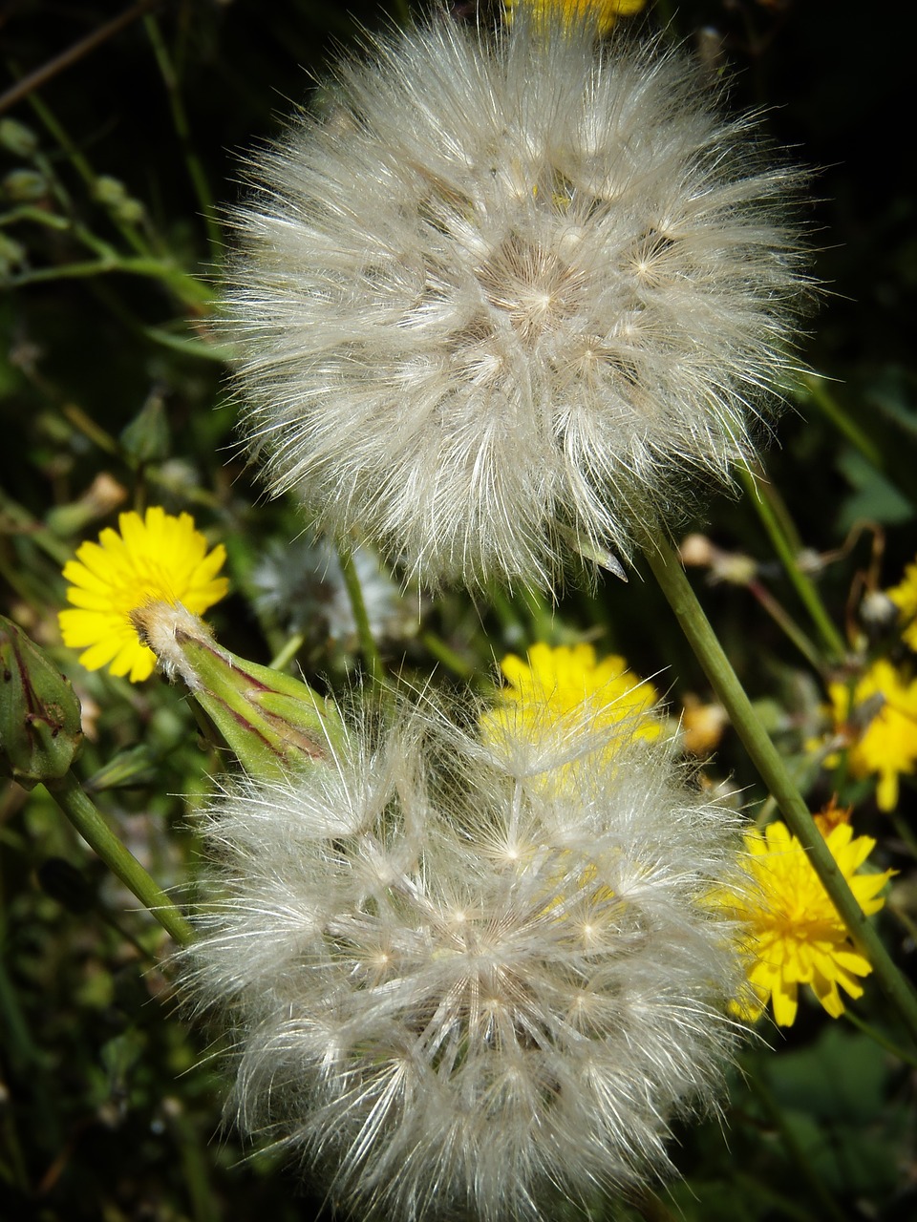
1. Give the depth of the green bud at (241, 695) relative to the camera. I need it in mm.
131 mm.
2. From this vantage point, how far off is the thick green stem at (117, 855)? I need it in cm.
12.9 cm.
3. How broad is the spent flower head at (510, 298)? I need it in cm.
4.9 cm.
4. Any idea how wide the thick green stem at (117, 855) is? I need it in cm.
0.2 cm.
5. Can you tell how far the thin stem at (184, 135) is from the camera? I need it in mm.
185 mm.
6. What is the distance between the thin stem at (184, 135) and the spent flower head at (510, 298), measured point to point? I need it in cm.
7.1 cm.
